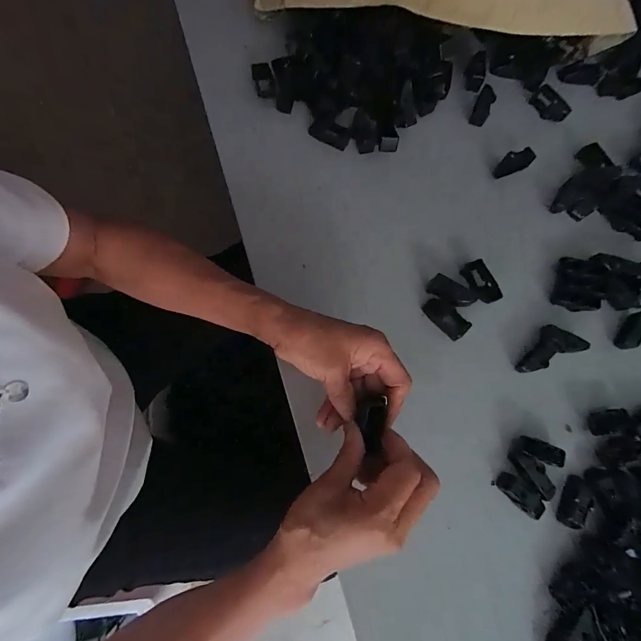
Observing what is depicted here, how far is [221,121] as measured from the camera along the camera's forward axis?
0.446m

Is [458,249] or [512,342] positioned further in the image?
[458,249]

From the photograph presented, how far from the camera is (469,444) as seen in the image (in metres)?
0.344

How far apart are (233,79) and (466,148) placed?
0.307 meters

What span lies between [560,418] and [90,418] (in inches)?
16.63

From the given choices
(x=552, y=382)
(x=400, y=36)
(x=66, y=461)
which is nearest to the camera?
(x=66, y=461)

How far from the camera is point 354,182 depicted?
0.426m

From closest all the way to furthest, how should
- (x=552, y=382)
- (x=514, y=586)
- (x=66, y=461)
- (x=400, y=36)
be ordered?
1. (x=66, y=461)
2. (x=514, y=586)
3. (x=552, y=382)
4. (x=400, y=36)

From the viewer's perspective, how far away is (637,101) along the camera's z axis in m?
0.476

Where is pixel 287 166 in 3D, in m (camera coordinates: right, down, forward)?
(-0.041, -0.190, 0.436)

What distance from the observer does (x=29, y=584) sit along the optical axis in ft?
0.623

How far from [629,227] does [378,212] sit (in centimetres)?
29.6

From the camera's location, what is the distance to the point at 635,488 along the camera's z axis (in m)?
0.336

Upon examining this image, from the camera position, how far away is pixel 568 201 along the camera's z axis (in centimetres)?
42.6

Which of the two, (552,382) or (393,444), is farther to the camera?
(552,382)

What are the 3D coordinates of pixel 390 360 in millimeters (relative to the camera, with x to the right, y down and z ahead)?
(56, 32, 284)

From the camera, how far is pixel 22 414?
0.207 m

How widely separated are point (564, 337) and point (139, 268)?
0.425m

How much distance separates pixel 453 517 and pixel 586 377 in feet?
0.675

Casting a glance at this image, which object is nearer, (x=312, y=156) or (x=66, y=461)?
(x=66, y=461)

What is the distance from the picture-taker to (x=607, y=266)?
0.397m

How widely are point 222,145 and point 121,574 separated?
541 millimetres

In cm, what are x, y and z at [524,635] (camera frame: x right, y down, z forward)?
(17.5, 27.0, 30.3)
